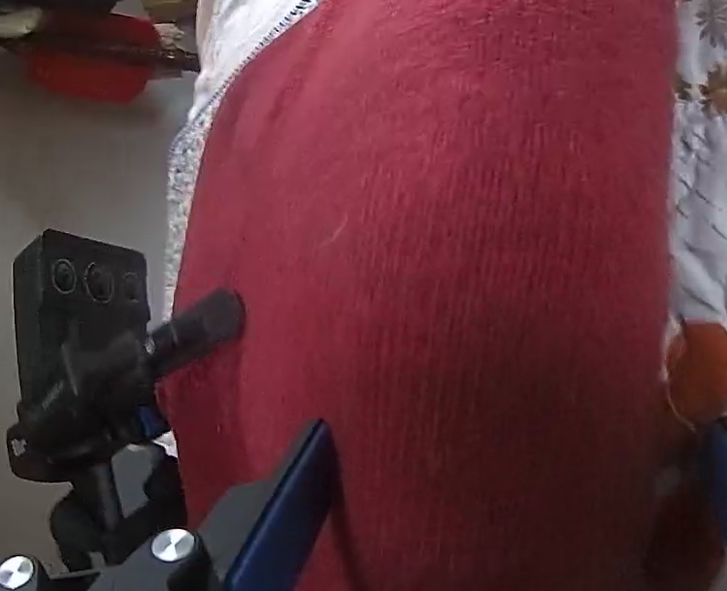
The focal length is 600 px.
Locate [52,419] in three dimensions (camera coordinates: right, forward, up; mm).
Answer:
(-139, 232, -53)

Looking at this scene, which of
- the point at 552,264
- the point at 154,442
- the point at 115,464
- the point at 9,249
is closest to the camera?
the point at 552,264

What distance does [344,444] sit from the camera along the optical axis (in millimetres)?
112

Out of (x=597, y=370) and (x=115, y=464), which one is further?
(x=115, y=464)

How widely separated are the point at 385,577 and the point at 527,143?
0.083 m

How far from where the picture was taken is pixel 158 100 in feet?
6.737

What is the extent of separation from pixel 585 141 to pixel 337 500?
0.270 ft

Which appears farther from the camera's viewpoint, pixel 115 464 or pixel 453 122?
pixel 115 464

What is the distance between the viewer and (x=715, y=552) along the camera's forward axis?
10.4cm

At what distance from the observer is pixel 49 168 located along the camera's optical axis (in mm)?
1872

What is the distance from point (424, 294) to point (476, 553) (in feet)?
0.150

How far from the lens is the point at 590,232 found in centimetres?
9.1

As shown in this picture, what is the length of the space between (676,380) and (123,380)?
197 mm

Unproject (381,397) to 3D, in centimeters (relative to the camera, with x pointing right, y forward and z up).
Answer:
(0.3, 10.4, -1.8)

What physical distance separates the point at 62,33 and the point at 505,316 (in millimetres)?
1994

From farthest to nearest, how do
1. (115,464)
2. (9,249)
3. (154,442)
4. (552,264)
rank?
(9,249) → (154,442) → (115,464) → (552,264)

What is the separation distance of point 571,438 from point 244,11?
1.812ft

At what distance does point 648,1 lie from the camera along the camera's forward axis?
95 millimetres

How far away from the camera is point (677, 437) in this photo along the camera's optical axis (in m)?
0.118

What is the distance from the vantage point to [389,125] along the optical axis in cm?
11.0

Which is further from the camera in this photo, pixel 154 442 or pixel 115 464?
pixel 154 442

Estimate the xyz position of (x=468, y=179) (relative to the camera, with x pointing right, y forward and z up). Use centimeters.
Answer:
(1.7, 9.5, 1.9)

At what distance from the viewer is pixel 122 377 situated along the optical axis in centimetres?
22.1
